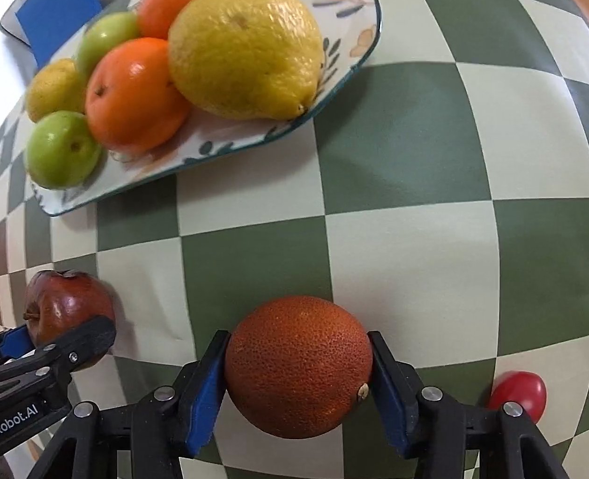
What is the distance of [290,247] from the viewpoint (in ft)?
0.429

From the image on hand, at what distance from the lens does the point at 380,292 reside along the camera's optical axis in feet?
0.393

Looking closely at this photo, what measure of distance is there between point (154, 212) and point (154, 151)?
0.116ft

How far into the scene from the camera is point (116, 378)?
6.41 inches

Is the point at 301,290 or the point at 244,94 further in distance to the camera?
the point at 301,290

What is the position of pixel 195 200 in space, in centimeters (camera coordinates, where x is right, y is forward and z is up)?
(-5.2, 14.5, 2.1)

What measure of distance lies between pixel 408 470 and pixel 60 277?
217 millimetres

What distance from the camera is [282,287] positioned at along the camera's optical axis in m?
0.131

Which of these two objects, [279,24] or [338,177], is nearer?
[279,24]

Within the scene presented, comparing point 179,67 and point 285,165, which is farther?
point 285,165

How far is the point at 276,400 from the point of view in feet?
0.244

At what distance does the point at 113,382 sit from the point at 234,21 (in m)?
0.229

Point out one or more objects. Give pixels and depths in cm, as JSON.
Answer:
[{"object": "small red fruit", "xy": [519, 394], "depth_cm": 8.4}, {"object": "dark red-orange orange", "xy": [296, 366], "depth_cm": 7.5}]

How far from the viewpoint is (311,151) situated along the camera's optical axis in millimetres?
129

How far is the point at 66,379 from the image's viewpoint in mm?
88

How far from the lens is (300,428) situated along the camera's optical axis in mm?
74

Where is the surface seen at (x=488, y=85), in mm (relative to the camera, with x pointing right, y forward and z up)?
(97, 106, 81)

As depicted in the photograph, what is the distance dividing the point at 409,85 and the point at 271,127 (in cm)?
7.0
